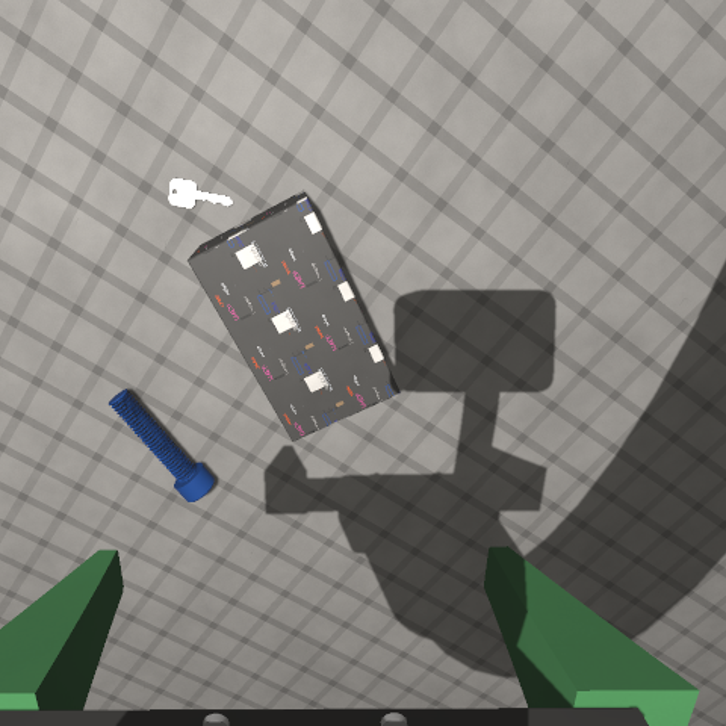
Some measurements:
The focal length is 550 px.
Operator: How far are the pincers' tips from the key?
A. 31cm
B. 45cm
Robot: A
Operator: Along the gripper's forward direction, how far do the fingertips have left to point (212, 319)?
A. 135cm
B. 63cm
C. 30cm
Robot: C
Operator: What distance is the bolt from the camera at?
A. 125cm
B. 76cm
C. 28cm
D. 46cm
Robot: D
Operator: how far are the fingertips from the box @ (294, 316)?
A. 34cm
B. 24cm
Robot: B
